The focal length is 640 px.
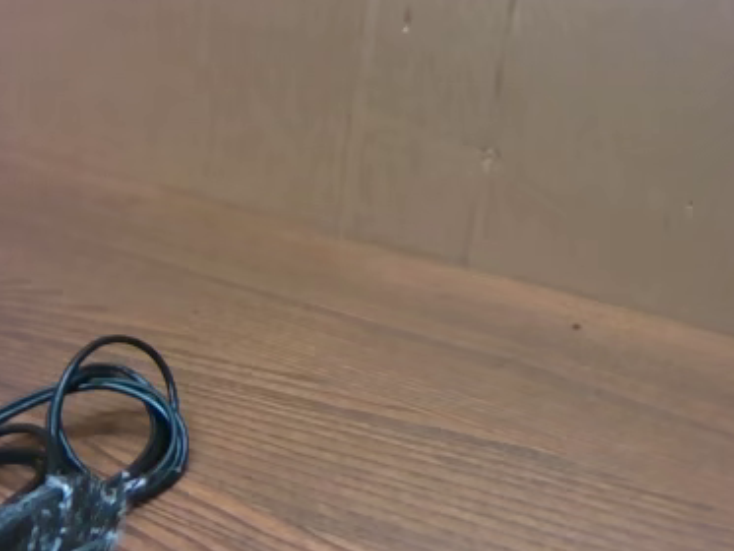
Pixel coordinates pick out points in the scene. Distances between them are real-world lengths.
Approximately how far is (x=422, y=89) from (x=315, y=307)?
240 millimetres

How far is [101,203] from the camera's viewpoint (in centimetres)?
71.9

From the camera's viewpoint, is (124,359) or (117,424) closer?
(117,424)

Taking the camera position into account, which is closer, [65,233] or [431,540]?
[431,540]

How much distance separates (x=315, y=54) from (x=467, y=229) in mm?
235

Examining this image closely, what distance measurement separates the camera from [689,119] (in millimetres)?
524

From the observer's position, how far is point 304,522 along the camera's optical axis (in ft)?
1.096

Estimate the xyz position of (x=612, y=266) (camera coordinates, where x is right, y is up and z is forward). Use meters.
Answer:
(0.237, 0.009, 0.593)

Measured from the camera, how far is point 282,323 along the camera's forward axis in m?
0.519

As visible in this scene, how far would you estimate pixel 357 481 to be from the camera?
1.195 feet

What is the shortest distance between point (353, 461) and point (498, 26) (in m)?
0.407

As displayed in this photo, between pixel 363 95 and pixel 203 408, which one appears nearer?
pixel 203 408

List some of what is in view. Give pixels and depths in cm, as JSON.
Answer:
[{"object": "brown wall", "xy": [697, 122], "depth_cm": 52.2}]

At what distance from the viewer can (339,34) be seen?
638mm

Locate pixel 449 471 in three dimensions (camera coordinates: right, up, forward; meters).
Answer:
(0.050, -0.116, 0.375)

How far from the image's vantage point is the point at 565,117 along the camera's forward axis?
0.569 metres

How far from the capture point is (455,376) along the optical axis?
46.6 cm

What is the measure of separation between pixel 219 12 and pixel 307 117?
0.143 m
